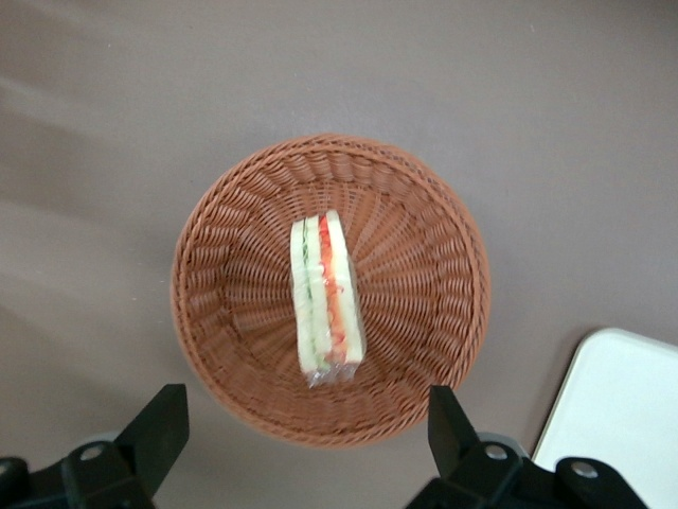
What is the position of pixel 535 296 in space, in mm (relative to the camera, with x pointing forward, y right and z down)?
(429, 203, 38)

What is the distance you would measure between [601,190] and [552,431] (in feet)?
0.85

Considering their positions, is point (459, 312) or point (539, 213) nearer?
point (459, 312)

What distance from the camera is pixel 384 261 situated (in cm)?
40.7

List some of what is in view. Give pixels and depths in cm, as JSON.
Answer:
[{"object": "basket", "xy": [424, 276], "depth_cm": 41.4}, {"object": "tray", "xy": [625, 415], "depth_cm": 44.3}, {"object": "sandwich", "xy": [326, 300], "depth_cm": 33.0}]

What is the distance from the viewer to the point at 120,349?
1.448 ft

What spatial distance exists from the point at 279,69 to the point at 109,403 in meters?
0.40

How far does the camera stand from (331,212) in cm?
38.4

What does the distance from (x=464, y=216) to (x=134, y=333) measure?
14.15 inches

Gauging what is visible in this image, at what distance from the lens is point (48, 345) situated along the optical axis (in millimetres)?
441

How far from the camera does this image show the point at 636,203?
0.41 meters

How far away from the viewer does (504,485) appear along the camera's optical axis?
0.302 feet

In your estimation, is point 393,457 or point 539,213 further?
point 393,457

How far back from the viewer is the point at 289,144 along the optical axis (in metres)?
0.36

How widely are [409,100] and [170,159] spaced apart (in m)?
0.25

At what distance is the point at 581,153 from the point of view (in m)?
0.41

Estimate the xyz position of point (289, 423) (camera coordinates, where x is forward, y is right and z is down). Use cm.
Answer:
(40.2, -5.1, 16.0)

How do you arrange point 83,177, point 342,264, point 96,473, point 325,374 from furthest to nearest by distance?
1. point 83,177
2. point 342,264
3. point 325,374
4. point 96,473
